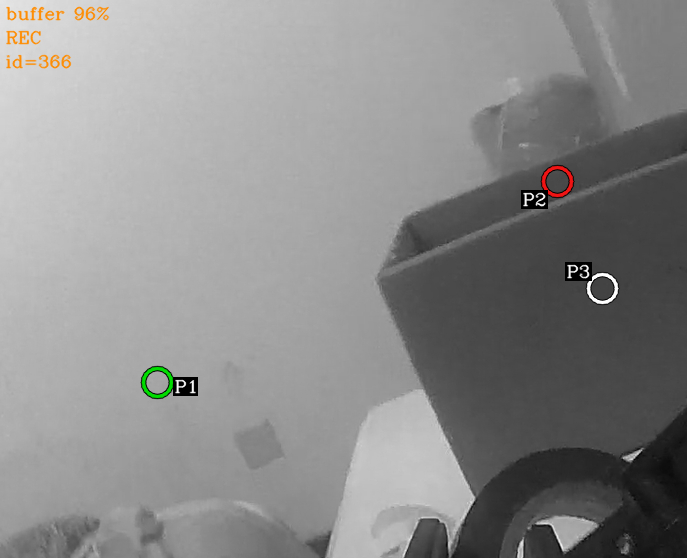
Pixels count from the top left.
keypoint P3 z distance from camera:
0.8 feet.
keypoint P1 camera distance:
4.5 feet.
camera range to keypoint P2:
1.7 feet.
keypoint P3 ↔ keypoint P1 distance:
4.1 feet.
